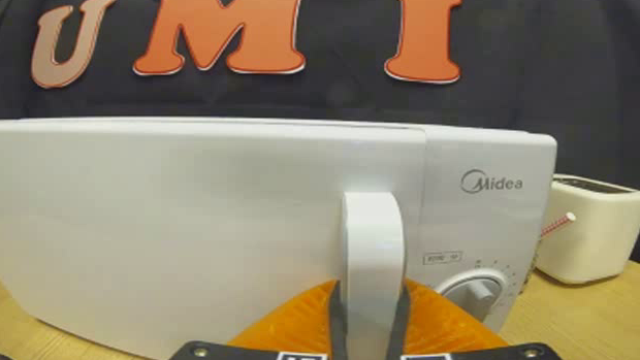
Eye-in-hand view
Tell me the distance from the viewpoint to the spot at [159, 347]. In cm, please. Format: JSON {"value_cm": 17.8}
Depth difference? the spot at [390, 101] vs. the spot at [154, 180]. In cm, please. Format: JSON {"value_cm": 51.3}
What distance separates the spot at [202, 350] from the camera? In cm, please. Format: JSON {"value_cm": 8.1}
For this image, determine the depth of the spot at [562, 274]. In cm, please. Format: JSON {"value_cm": 33.1}
Work out how far the spot at [462, 342] is from the camera's viewpoint. In cm, please. Format: JSON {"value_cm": 8.7}
Determine the distance from the spot at [202, 350] to the spot at [462, 342]. In cm, please. Format: JSON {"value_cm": 7.9}
